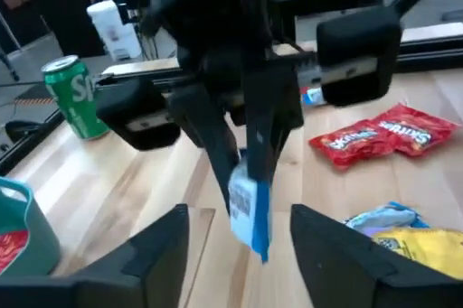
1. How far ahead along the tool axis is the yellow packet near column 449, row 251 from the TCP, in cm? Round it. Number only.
7
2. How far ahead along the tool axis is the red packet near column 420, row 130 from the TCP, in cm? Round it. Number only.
22
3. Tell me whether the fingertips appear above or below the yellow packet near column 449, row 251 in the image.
above
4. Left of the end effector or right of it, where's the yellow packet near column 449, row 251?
right
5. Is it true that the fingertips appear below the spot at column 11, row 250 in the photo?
no
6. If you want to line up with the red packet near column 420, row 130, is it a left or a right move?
right
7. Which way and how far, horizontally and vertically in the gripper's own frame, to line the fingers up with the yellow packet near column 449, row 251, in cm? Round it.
15 to the right and 7 down
